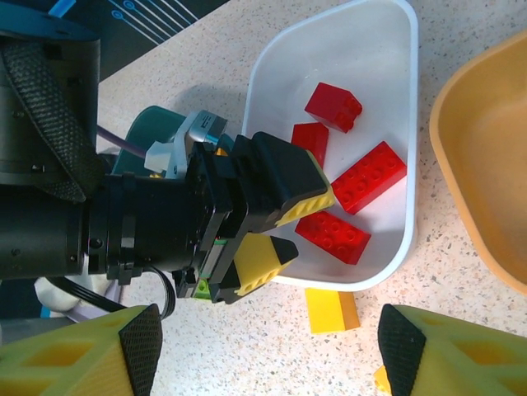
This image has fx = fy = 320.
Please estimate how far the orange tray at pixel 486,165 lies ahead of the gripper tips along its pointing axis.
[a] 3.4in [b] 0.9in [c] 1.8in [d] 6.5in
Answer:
d
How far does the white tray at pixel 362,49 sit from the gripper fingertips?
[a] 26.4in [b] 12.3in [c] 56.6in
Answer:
b
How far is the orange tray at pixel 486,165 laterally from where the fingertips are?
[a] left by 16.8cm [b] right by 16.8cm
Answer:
b
